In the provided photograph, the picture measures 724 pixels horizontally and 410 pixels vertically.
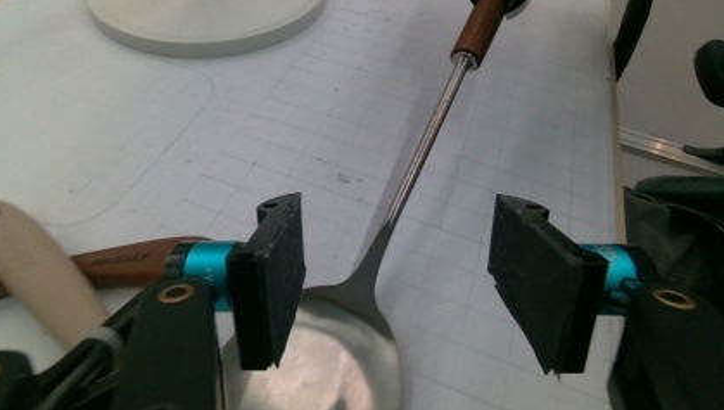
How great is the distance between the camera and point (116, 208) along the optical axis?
209mm

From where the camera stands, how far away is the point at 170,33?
0.285m

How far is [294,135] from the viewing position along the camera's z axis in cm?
24.9

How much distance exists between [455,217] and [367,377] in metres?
0.102

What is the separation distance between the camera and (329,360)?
0.169 m

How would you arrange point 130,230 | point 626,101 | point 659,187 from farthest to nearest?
point 626,101, point 659,187, point 130,230

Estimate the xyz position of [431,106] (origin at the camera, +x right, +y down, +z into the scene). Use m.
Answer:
(0.051, -0.072, 0.274)

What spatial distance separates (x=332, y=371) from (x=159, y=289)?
4.61 inches

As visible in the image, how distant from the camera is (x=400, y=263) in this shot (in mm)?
200

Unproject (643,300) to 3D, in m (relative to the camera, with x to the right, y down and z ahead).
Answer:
(0.050, 0.017, 0.067)

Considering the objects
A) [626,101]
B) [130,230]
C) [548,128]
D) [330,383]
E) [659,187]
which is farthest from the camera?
[626,101]

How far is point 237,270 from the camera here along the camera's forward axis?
71 mm

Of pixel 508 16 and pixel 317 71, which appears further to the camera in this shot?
pixel 317 71

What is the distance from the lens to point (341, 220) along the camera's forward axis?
214mm

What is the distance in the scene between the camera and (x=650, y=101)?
50.14 inches

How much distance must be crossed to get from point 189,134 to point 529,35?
0.303 metres

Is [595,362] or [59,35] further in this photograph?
[59,35]

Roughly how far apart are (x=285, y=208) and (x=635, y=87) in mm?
1549

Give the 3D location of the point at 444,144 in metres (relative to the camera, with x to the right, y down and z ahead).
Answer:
(0.056, -0.041, 0.253)

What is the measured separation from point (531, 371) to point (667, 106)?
151.5 cm

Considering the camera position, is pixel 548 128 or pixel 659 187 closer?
pixel 548 128

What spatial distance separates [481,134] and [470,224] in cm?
7.7

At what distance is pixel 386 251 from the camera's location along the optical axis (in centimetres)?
20.3
